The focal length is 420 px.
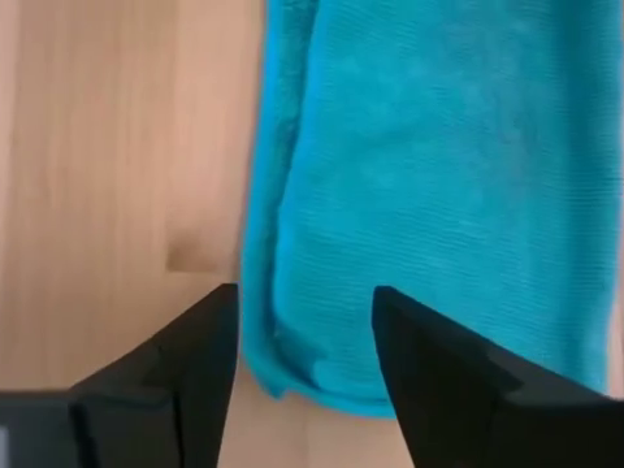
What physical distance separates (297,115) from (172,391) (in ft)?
0.36

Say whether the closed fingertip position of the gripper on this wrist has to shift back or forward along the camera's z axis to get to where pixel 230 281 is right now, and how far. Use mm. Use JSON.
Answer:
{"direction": "forward", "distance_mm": 27}

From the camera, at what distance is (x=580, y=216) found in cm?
18.3

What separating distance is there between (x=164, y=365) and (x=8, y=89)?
0.11 meters

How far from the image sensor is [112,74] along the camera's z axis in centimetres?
12.9

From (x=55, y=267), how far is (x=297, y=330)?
0.08 meters

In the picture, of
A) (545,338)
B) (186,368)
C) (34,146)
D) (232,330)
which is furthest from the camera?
(545,338)

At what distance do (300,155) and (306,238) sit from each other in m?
0.03

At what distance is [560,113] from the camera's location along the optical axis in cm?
18.9

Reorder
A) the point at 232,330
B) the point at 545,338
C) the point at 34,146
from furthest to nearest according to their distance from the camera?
1. the point at 545,338
2. the point at 34,146
3. the point at 232,330

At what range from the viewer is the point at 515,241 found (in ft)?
0.57

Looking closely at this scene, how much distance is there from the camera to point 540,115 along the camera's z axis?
7.28 inches

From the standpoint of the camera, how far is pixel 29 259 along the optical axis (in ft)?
0.38

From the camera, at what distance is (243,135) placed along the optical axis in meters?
0.14

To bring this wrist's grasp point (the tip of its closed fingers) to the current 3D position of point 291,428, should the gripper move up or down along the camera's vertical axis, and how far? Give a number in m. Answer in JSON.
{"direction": "down", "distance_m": 0.045}

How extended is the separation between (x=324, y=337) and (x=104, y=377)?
88mm

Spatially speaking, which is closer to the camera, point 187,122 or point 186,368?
point 186,368

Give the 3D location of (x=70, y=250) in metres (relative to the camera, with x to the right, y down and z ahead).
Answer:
(-0.072, 0.005, 0.121)

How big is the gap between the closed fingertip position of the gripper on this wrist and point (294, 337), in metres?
0.03

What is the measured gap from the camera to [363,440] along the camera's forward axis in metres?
0.15

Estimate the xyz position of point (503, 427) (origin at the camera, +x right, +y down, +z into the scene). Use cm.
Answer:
(2.6, 2.6, 6.0)

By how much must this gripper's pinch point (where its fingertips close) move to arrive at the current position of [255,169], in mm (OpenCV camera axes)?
(-19, -40, 30)

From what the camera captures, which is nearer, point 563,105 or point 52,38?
point 52,38

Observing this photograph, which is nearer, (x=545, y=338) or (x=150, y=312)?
(x=150, y=312)

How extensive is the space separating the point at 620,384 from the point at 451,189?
0.369 feet

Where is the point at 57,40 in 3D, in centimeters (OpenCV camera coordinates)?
(-7.9, -6.0, 12.5)

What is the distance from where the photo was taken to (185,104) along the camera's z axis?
13.7 centimetres
